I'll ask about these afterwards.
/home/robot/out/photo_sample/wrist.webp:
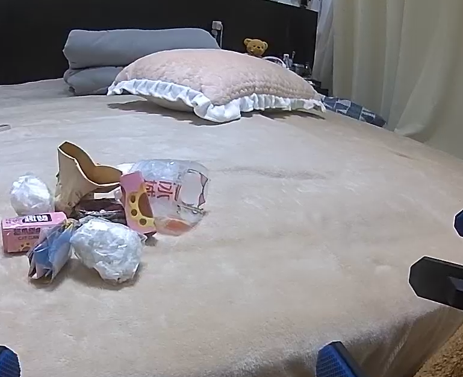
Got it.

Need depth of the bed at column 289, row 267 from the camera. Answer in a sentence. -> From where the picture was taken, the bed at column 289, row 267 is about 35.6 cm away.
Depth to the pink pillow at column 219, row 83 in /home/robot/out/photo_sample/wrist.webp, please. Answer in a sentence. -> The distance between the lens and the pink pillow at column 219, row 83 in /home/robot/out/photo_sample/wrist.webp is 90.2 cm.
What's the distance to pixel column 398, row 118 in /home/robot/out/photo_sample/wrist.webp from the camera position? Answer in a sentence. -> As far as I can tell, pixel column 398, row 118 in /home/robot/out/photo_sample/wrist.webp is 164.6 cm from the camera.
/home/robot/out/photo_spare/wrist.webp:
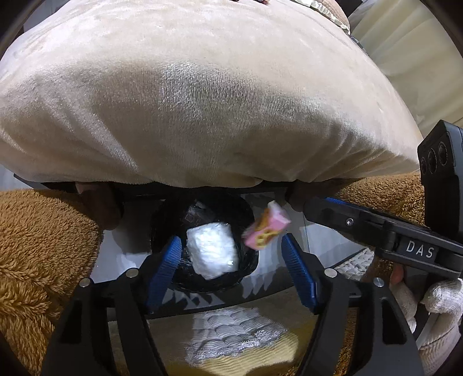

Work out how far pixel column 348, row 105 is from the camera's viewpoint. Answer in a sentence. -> As far as I can tell, pixel column 348, row 105 is 14.1 cm from the camera.
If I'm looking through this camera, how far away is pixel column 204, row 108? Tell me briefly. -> The scene depth at pixel column 204, row 108 is 10.1 cm.
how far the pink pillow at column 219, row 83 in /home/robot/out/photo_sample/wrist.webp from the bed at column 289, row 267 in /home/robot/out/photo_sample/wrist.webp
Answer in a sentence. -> The distance from the pink pillow at column 219, row 83 in /home/robot/out/photo_sample/wrist.webp to the bed at column 289, row 267 in /home/robot/out/photo_sample/wrist.webp is 64.6 cm.
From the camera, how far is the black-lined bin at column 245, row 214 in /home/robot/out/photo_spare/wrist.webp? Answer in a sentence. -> In camera coordinates, the black-lined bin at column 245, row 214 in /home/robot/out/photo_spare/wrist.webp has a depth of 42.9 cm.
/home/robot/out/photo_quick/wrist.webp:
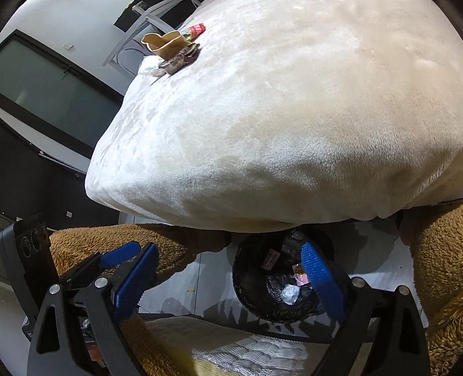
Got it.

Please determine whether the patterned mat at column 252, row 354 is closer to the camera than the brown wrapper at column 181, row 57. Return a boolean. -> False
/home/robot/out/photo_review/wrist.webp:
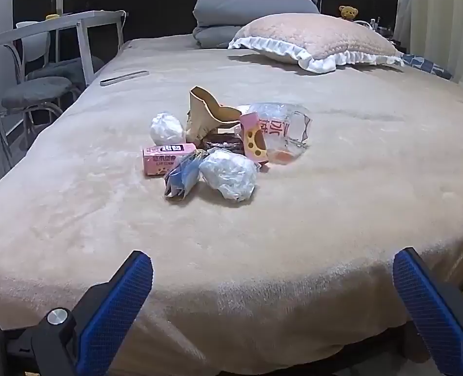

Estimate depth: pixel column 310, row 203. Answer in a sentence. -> Pixel column 310, row 203 has a depth from the camera of 31.0 cm.
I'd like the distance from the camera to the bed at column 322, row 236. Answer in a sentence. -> Looking through the camera, the bed at column 322, row 236 is about 27.4 cm away.
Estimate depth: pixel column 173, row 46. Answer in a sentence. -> The camera sees pixel column 173, row 46 at a depth of 145.3 cm.
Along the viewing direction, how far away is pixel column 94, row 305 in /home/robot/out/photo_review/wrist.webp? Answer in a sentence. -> In camera coordinates, pixel column 94, row 305 in /home/robot/out/photo_review/wrist.webp has a depth of 8.4 cm.
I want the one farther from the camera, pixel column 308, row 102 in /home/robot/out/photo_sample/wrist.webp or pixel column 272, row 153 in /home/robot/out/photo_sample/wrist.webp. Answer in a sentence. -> Measured from the camera, the farther of pixel column 308, row 102 in /home/robot/out/photo_sample/wrist.webp and pixel column 272, row 153 in /home/robot/out/photo_sample/wrist.webp is pixel column 308, row 102 in /home/robot/out/photo_sample/wrist.webp.
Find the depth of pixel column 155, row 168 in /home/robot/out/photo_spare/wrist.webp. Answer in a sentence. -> Pixel column 155, row 168 in /home/robot/out/photo_spare/wrist.webp is at a depth of 14.7 cm.
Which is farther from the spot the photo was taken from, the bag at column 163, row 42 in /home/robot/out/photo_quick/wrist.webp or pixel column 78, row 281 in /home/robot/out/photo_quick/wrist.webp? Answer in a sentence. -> As for the bag at column 163, row 42 in /home/robot/out/photo_quick/wrist.webp and pixel column 78, row 281 in /home/robot/out/photo_quick/wrist.webp, the farther away is the bag at column 163, row 42 in /home/robot/out/photo_quick/wrist.webp.
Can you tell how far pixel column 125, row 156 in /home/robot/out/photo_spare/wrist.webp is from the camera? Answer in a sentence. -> The distance between the camera and pixel column 125, row 156 in /home/robot/out/photo_spare/wrist.webp comes out to 11.9 cm.
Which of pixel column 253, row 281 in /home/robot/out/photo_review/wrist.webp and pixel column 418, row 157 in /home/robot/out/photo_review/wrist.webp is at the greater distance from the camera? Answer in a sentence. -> Ranking pixel column 253, row 281 in /home/robot/out/photo_review/wrist.webp and pixel column 418, row 157 in /home/robot/out/photo_review/wrist.webp by depth, the farther comes out as pixel column 418, row 157 in /home/robot/out/photo_review/wrist.webp.
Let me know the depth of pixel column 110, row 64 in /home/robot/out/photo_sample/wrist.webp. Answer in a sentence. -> The range from the camera to pixel column 110, row 64 in /home/robot/out/photo_sample/wrist.webp is 139.8 cm.
